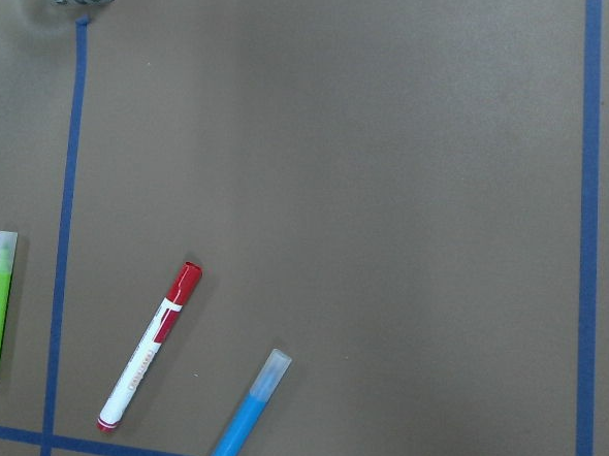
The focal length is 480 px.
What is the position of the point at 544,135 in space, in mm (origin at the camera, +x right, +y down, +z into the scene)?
(164, -63, 327)

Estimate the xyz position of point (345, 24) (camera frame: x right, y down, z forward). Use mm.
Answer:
(31, -156, 364)

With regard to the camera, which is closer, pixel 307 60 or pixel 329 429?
pixel 329 429

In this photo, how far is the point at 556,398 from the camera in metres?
0.31

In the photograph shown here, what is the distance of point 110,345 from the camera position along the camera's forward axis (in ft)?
1.25

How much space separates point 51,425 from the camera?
385 mm

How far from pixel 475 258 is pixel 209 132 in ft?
0.73

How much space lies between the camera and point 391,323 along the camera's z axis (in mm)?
336

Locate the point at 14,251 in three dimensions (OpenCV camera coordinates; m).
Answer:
(-0.251, 0.020, 0.408)

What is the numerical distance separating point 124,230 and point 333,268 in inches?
6.91

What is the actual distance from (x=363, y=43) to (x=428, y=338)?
222 mm

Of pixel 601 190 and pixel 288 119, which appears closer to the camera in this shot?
pixel 601 190

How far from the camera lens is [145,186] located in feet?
1.27

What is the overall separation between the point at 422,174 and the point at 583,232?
11.1cm

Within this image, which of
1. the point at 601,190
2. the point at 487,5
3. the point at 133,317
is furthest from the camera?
the point at 133,317

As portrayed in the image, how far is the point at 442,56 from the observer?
34.7 centimetres

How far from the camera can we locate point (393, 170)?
0.35m

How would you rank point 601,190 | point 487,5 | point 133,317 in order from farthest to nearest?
point 133,317 > point 487,5 > point 601,190

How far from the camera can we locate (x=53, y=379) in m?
0.39

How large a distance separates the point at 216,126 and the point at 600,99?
0.904 feet

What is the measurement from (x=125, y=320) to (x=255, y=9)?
0.27 m

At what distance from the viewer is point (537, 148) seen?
32.7 centimetres

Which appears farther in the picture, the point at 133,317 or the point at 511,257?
the point at 133,317
